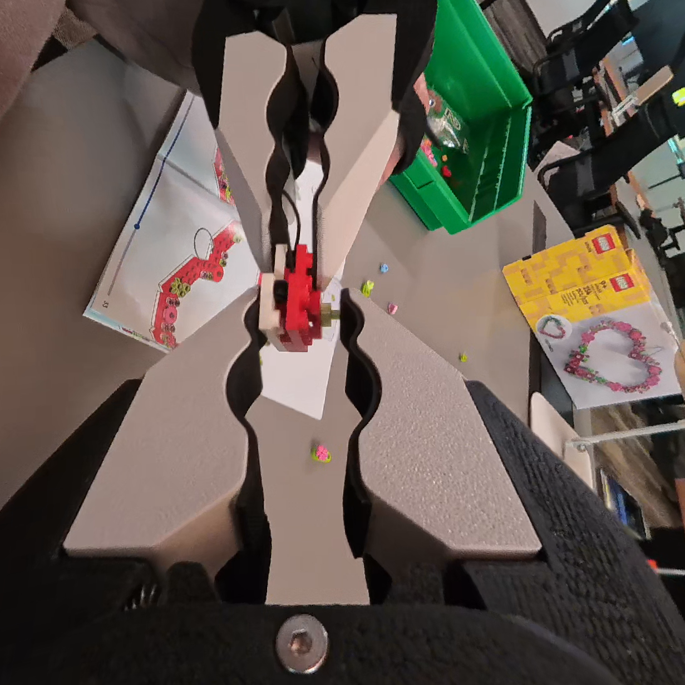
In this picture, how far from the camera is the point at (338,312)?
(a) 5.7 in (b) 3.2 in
a

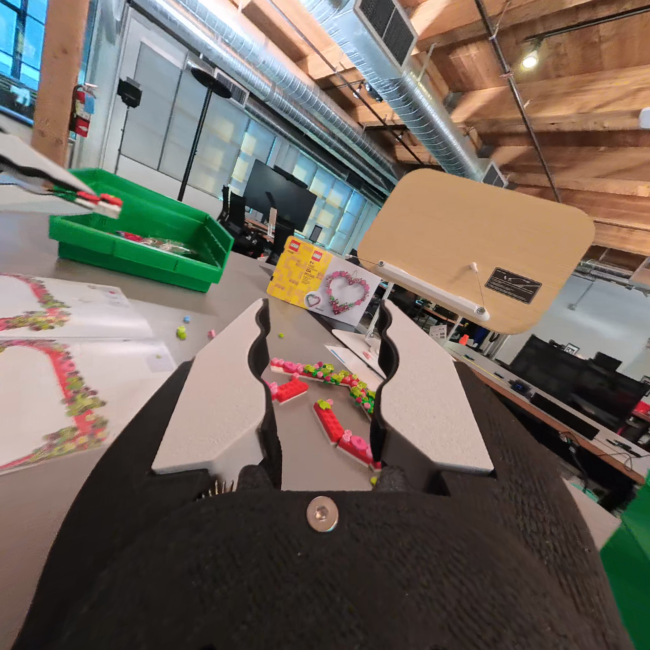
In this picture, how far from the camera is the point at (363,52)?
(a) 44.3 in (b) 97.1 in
b

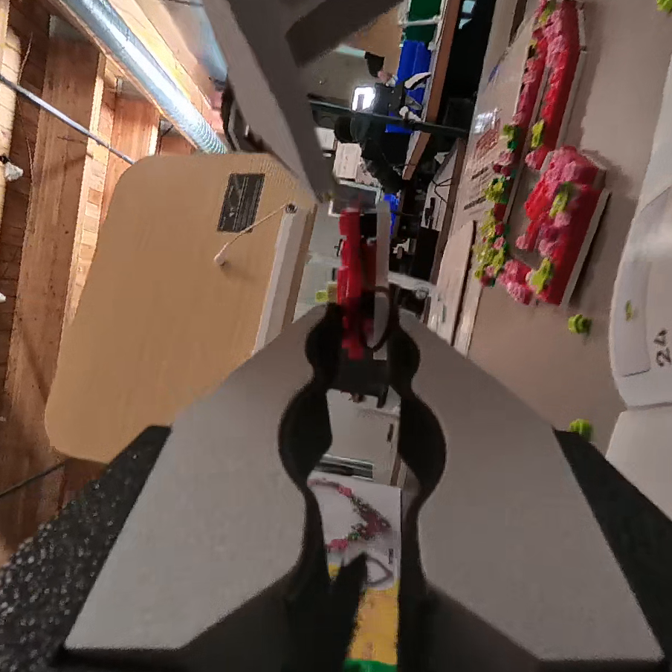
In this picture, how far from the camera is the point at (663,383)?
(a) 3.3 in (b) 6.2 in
b

